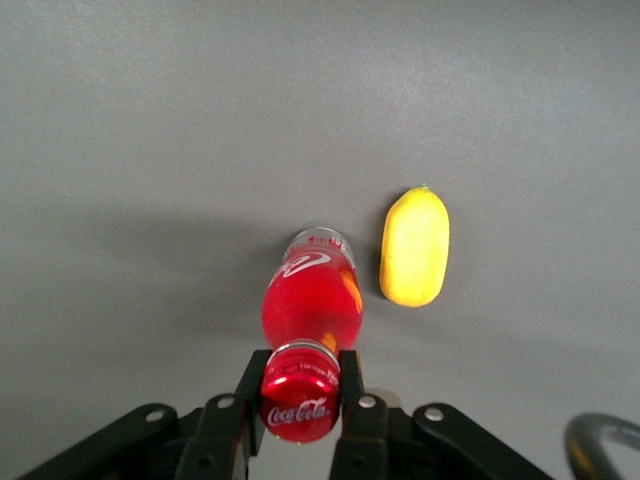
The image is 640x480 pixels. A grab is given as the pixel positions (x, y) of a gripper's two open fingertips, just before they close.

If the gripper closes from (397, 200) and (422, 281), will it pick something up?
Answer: No

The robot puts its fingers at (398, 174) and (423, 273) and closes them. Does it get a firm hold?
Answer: No

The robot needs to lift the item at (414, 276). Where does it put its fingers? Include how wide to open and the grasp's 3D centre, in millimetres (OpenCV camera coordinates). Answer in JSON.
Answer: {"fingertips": [[366, 237], [453, 246]], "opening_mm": 65, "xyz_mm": [63, 1, 285]}

